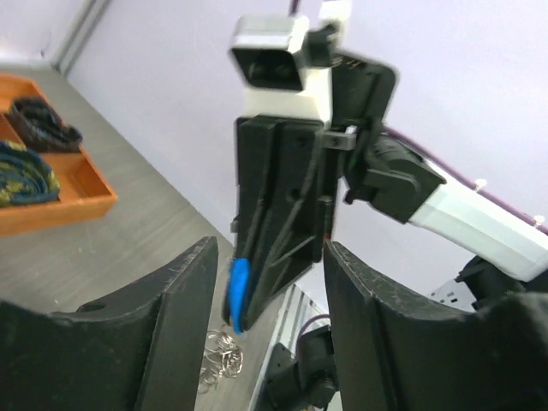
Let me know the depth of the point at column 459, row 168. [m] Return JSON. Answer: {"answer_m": 0.652}
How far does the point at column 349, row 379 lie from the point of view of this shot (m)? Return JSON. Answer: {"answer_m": 0.096}
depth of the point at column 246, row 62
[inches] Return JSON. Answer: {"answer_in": 7.7}
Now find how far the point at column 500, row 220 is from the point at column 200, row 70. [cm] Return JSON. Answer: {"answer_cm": 60.7}
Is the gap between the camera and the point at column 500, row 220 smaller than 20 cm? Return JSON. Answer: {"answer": false}
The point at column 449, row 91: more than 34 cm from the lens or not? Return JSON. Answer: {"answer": true}
